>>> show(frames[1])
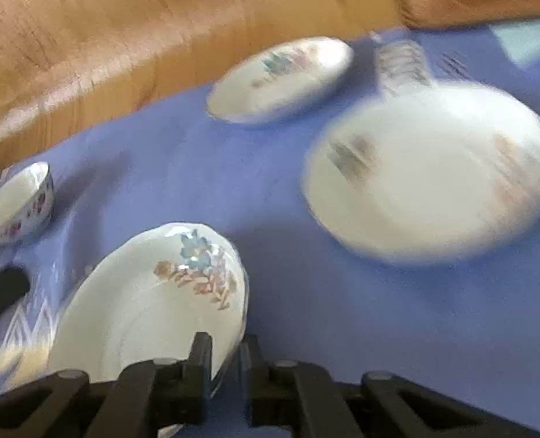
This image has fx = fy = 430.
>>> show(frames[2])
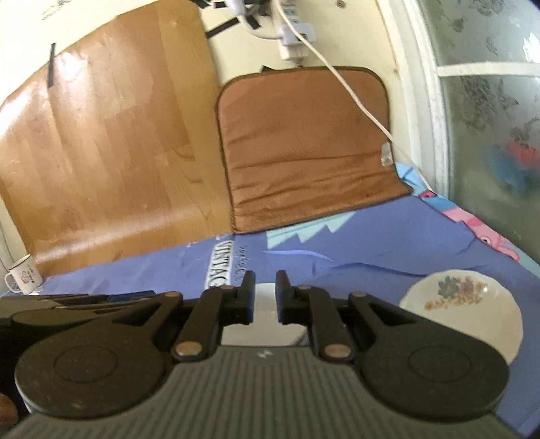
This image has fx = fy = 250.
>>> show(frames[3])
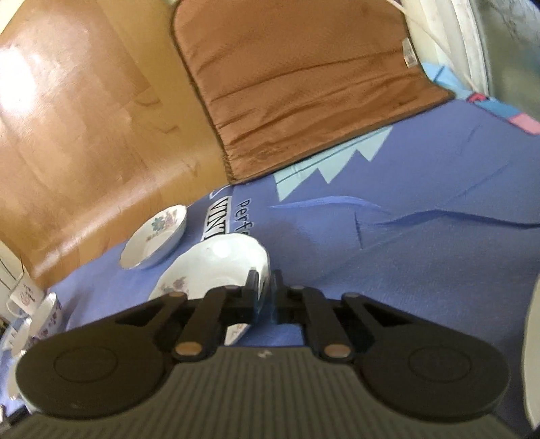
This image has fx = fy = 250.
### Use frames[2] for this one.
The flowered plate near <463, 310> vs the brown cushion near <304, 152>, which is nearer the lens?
the flowered plate

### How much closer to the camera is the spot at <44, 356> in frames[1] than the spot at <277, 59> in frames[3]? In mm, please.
86 millimeters

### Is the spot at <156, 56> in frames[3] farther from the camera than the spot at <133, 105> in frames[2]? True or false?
false

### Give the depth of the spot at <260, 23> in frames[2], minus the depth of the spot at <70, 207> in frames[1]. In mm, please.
71 millimeters

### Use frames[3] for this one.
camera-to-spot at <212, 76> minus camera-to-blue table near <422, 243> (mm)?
185 millimeters

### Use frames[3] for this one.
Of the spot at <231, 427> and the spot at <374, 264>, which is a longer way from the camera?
the spot at <374, 264>

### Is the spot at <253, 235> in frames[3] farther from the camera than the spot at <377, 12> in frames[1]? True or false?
false

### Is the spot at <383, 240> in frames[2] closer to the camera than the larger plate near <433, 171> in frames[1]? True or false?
false

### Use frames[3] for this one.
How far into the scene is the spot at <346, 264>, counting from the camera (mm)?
154 millimeters

